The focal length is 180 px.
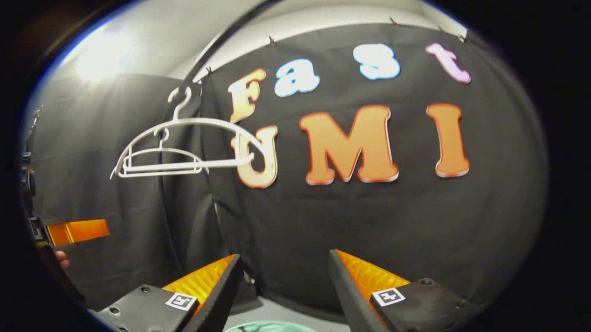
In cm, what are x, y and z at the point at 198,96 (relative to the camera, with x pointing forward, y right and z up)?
(93.6, -60.0, 52.1)

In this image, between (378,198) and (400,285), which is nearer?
(400,285)

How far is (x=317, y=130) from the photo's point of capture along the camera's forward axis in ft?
2.111

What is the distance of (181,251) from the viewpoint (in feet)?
2.273

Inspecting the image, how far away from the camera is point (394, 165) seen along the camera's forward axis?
528 mm

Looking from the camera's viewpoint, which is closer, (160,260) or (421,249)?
(421,249)

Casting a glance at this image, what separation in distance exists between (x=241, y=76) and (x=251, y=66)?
8.2cm

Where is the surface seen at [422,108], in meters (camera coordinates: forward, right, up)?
(0.493, 0.458, 0.244)

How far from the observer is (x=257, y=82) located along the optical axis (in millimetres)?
778

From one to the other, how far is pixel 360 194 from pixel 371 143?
201 mm

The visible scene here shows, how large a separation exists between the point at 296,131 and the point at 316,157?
141 millimetres

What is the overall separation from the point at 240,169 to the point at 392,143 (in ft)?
2.115

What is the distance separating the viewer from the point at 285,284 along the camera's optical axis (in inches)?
28.05

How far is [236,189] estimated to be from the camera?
0.845 metres

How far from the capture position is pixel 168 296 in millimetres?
53

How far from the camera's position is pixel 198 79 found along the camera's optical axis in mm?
1001

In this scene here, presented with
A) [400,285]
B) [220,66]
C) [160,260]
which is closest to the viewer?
[400,285]
